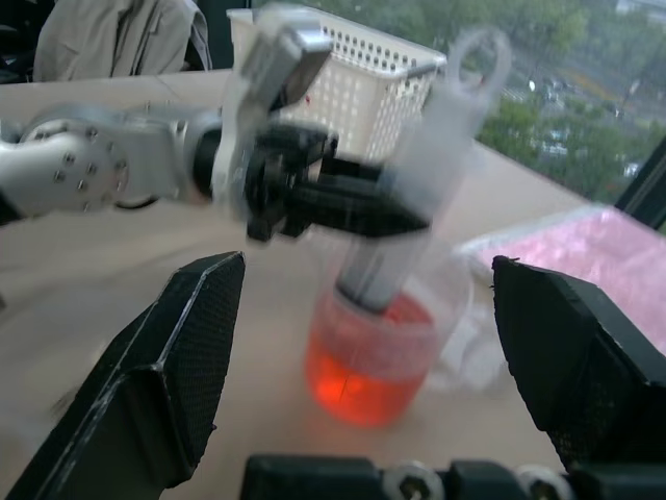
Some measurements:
Operator: Is pixel (90, 391) less than 3cm away from where the picture was taken? (yes/no)
Robot: no
Operator: How far does the camera sit from the red cup seen at (369, 364)?
Robot: Roughly 23.5cm.
Operator: Please compute the straight-line distance between pixel (385, 434) and pixel (350, 321).
Robot: roughly 8.7cm
Operator: camera to pixel (385, 434) distance pls
Robot: Somewhere near 25.9cm.
Operator: How far is the red cup seen at (369, 364) to pixel (303, 86)?
Robot: Around 16.2cm, point to point.
